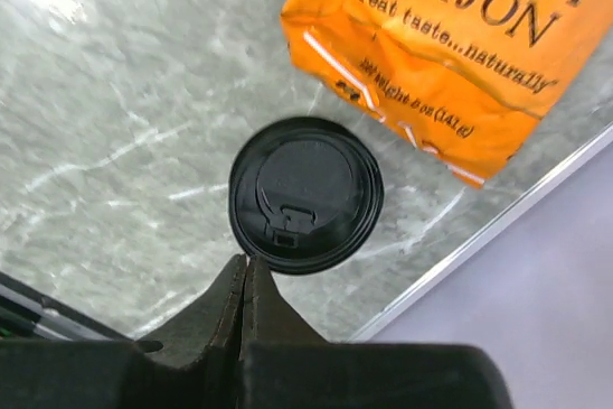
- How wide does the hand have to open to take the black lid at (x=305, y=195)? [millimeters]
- About 95 millimeters across.
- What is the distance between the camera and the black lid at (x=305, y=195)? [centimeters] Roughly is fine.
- Its depth is about 27 centimeters.
